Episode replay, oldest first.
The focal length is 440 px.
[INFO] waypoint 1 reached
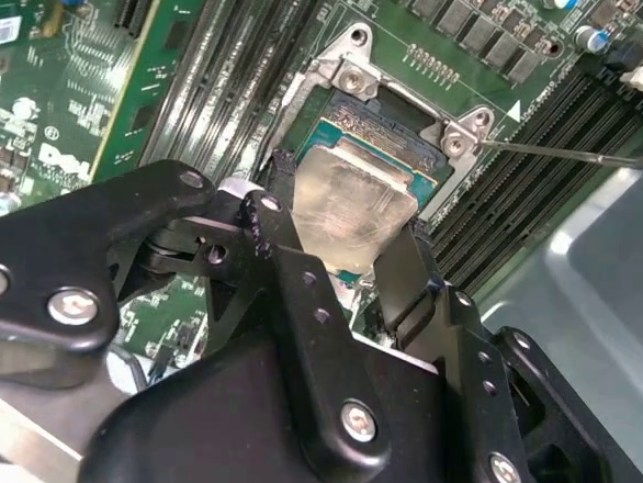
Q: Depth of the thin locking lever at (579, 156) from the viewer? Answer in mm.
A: 124 mm
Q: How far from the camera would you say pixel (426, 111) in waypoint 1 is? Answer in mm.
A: 156 mm
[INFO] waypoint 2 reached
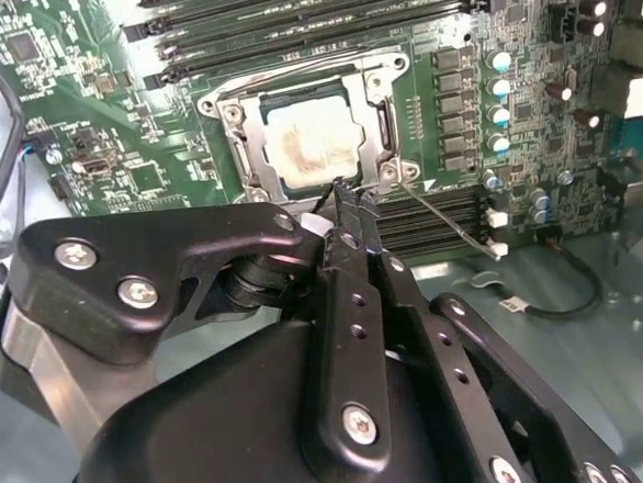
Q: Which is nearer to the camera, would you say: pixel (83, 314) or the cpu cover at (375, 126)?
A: pixel (83, 314)
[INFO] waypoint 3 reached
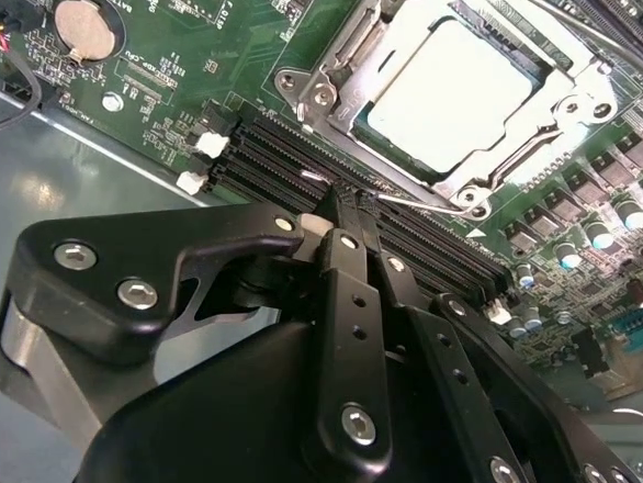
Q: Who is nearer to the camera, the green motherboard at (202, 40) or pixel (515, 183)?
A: the green motherboard at (202, 40)
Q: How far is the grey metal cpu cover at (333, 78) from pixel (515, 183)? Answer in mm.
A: 83 mm
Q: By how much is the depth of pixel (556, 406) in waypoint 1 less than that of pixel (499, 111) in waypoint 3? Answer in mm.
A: 50 mm
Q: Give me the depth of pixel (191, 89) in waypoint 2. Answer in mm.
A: 207 mm
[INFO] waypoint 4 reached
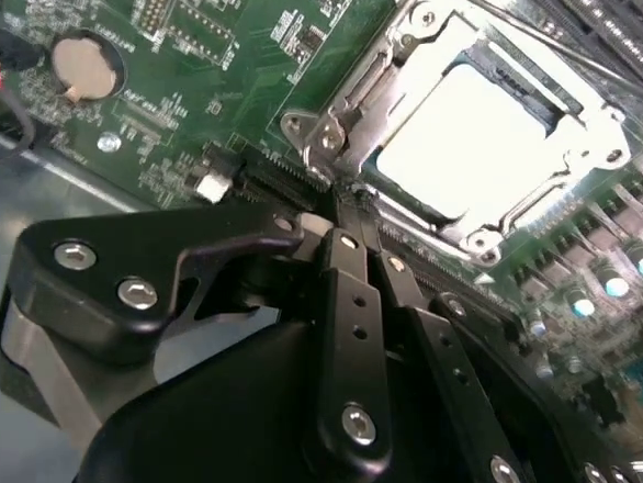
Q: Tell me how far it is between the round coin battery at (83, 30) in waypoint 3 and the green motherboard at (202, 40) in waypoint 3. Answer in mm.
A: 40 mm
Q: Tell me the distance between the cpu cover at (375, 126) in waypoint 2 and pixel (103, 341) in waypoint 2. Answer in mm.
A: 173 mm
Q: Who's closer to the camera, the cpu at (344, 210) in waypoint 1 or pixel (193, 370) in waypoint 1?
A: pixel (193, 370) in waypoint 1
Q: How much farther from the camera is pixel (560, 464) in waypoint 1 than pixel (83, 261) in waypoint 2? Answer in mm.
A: 22 mm
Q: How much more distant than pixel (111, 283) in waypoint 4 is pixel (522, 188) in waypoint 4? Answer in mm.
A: 82 mm
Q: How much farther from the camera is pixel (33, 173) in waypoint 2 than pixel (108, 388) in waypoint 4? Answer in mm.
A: 178 mm
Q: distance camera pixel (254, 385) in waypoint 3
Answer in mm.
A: 69 mm
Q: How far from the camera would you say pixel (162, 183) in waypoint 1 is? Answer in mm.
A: 97 mm
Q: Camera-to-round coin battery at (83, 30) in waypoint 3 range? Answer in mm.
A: 142 mm
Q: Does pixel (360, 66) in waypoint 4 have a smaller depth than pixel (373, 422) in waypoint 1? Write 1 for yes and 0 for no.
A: 0
